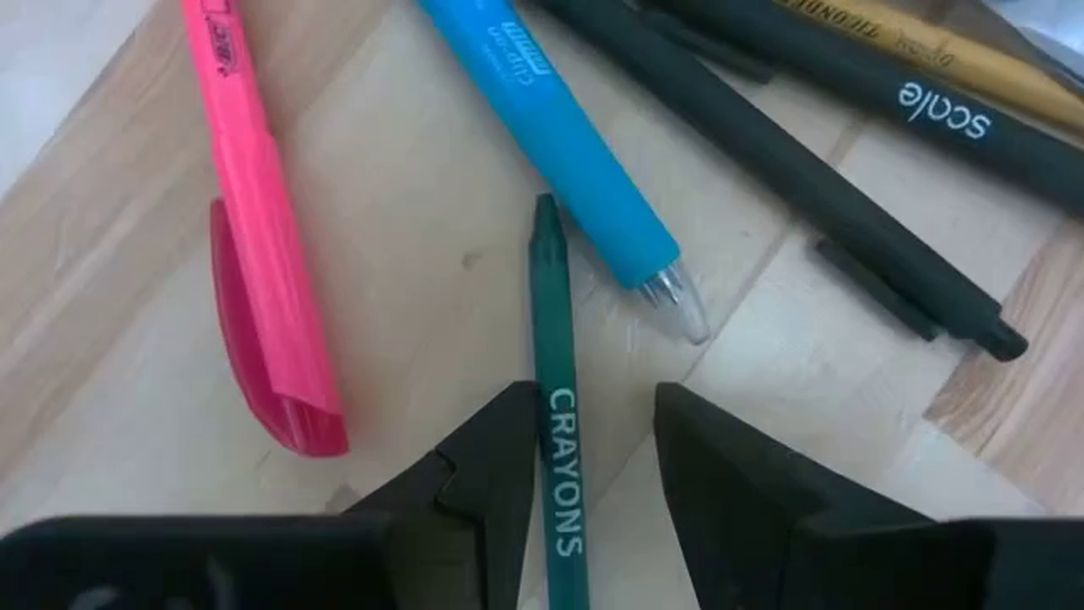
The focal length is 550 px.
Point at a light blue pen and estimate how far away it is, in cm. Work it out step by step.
Location: (551, 119)
Edges: (546, 181), (604, 141)
Size in pixels = √((604 - 546)² + (181 - 141)²) = 70 px
Real size ≈ 1.2 cm
Depth = focal length × real size / size in pixels = 550 × 1.2 / 70 = 9.4 cm
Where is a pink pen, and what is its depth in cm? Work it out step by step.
Location: (256, 255)
Edges: (213, 239), (296, 218)
Size in pixels = √((296 - 213)² + (239 - 218)²) = 86 px
Real size ≈ 1.5 cm
Depth = focal length × real size / size in pixels = 550 × 1.5 / 86 = 9.6 cm
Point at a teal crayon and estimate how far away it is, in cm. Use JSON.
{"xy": [554, 363], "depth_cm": 10.1}
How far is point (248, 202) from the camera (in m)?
0.10
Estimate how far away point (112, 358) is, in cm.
10.4
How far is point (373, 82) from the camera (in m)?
0.10
